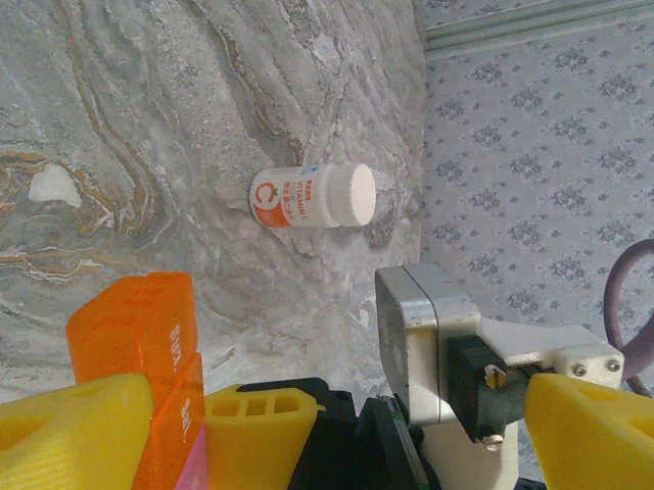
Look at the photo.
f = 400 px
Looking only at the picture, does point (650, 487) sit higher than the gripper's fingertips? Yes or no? No.
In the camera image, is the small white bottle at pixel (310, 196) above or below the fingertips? Above.
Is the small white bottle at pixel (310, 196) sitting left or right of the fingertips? Left.
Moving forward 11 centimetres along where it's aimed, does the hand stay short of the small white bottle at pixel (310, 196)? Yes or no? Yes.
